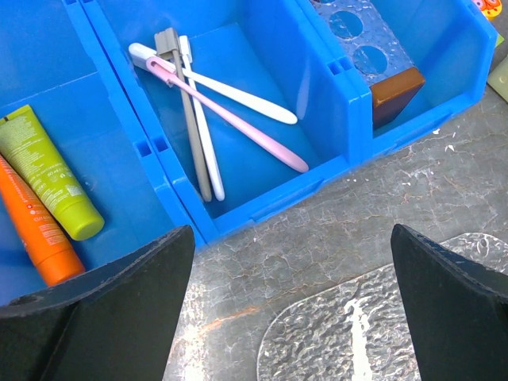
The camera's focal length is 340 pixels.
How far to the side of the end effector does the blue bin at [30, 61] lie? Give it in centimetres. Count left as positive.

+23.8

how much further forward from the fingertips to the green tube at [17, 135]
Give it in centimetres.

16.1

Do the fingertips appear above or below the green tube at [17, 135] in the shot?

Below

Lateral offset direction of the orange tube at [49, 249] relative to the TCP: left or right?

left

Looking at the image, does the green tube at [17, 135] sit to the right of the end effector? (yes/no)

No

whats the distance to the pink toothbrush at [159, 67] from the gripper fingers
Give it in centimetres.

26.4

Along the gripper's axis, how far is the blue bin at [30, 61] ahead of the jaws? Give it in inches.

8.2

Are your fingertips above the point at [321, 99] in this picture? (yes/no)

No

